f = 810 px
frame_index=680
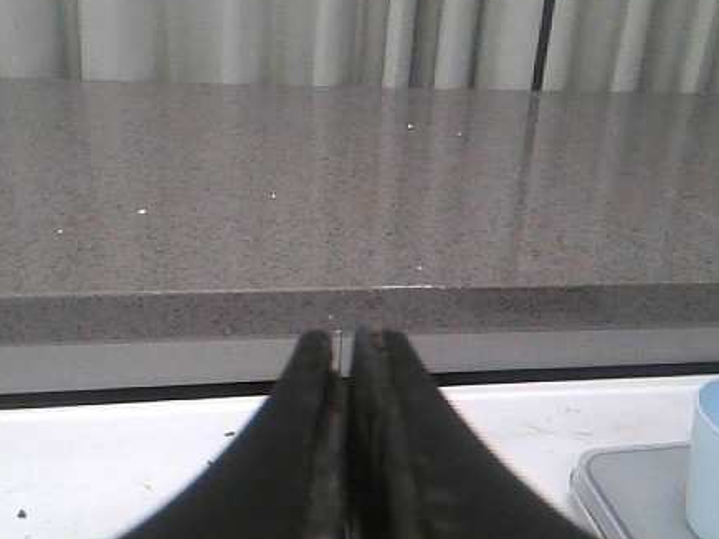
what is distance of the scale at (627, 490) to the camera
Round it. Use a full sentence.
Relative to the camera, the scale at (627, 490) sits at a depth of 21 inches.

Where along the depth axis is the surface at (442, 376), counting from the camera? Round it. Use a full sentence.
The image puts the surface at (442, 376) at a depth of 27 inches.

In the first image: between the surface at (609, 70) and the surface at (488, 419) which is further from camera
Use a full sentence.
Of the surface at (609, 70) and the surface at (488, 419), the one with the larger depth is the surface at (609, 70).

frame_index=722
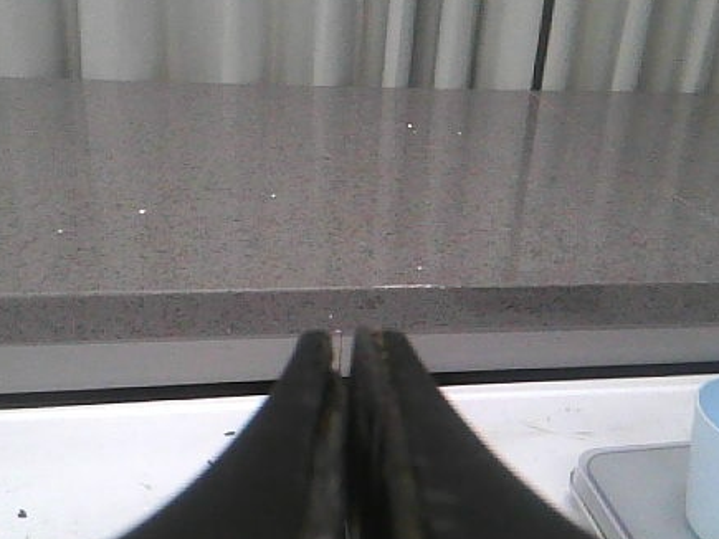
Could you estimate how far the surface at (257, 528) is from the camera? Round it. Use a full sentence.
As far as I can tell, the surface at (257, 528) is 3 inches from the camera.

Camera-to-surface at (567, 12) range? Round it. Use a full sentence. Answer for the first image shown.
The z-distance from the camera to the surface at (567, 12) is 47 inches.

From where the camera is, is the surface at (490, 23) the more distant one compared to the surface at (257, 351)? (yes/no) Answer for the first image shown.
Yes

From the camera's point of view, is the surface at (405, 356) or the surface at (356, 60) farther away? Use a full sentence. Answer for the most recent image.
Of the surface at (356, 60) and the surface at (405, 356), the more distant from the viewpoint is the surface at (356, 60).

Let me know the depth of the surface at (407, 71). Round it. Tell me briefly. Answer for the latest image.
The surface at (407, 71) is at a depth of 48 inches.

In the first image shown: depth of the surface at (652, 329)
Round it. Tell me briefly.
The scene depth at the surface at (652, 329) is 27 inches.

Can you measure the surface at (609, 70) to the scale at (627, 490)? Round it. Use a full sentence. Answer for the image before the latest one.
The 3D distance between the surface at (609, 70) and the scale at (627, 490) comes to 35 inches.

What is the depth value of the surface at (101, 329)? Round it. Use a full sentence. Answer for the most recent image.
From where the picture was taken, the surface at (101, 329) is about 24 inches away.

